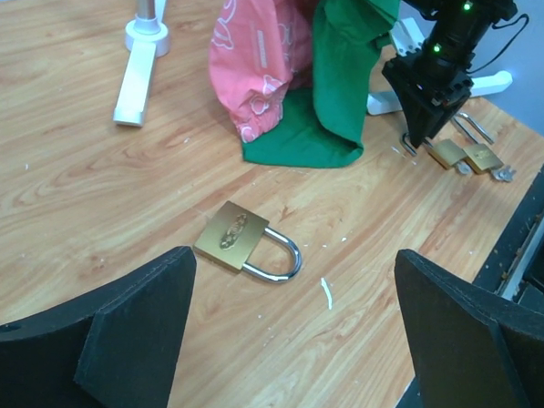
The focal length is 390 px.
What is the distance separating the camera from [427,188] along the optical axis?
20.30 inches

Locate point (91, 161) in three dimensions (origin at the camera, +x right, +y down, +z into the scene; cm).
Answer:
(-19.0, -4.5, 42.5)

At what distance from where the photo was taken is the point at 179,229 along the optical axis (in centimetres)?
39.8

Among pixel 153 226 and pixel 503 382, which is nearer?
pixel 503 382

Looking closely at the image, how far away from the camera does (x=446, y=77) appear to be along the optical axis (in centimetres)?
48.0

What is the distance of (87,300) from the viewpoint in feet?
0.31

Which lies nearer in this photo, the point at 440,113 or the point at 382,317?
the point at 382,317

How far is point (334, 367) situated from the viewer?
344 mm

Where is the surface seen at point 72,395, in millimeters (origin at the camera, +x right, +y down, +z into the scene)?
(-36, 35, 72)

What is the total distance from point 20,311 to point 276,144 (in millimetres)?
315

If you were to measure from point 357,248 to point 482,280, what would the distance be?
0.518 feet

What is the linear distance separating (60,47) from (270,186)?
1.110 ft

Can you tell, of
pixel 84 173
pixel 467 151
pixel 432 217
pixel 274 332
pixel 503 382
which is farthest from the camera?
pixel 467 151

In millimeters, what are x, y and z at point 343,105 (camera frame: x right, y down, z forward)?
(94, -129, 511)

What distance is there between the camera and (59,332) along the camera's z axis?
0.230 feet

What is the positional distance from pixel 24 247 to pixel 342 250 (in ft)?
0.99

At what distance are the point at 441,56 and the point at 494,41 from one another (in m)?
0.35

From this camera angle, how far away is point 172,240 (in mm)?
388

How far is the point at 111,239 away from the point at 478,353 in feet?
1.16

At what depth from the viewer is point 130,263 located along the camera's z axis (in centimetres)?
36.4

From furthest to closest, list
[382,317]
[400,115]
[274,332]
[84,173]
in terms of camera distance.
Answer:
[400,115]
[84,173]
[382,317]
[274,332]

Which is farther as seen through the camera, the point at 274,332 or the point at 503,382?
the point at 274,332

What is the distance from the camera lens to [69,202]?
0.39m
